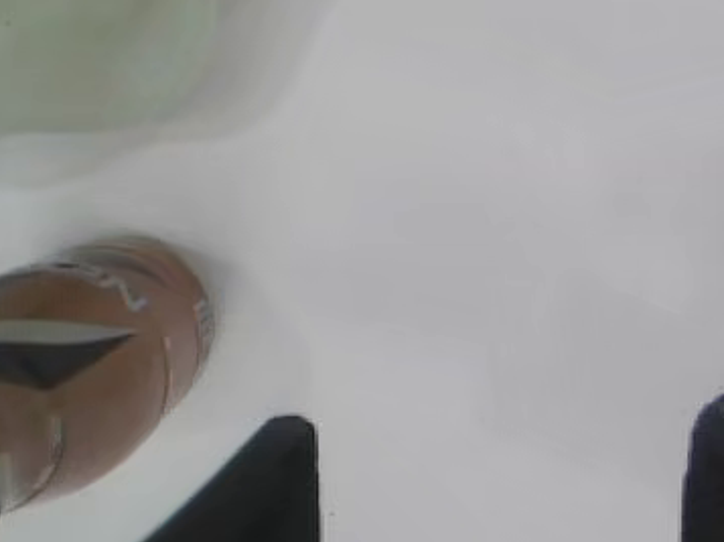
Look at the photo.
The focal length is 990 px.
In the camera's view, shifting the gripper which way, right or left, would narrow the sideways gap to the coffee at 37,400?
left

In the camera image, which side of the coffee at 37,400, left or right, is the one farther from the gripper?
left

